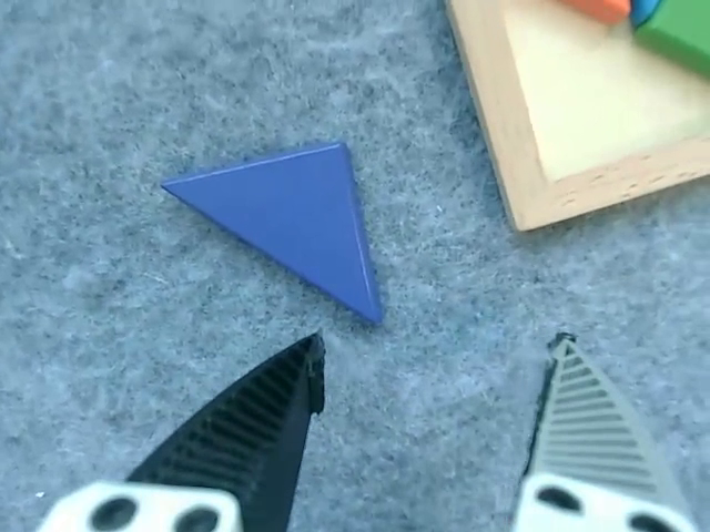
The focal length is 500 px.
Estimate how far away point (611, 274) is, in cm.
12.4
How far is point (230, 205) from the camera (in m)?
0.120
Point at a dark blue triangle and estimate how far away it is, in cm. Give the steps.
Position in the image: (294, 222)
Edge pixels: (270, 255), (342, 143)
Apparent size = sqrt((342 - 270)^2 + (255 - 143)^2) = 133 px
Physical size: about 3.2 cm
Depth = focal length * physical size / apparent size = 500 * 3.2 / 133 = 12.0 cm
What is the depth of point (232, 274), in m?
0.133
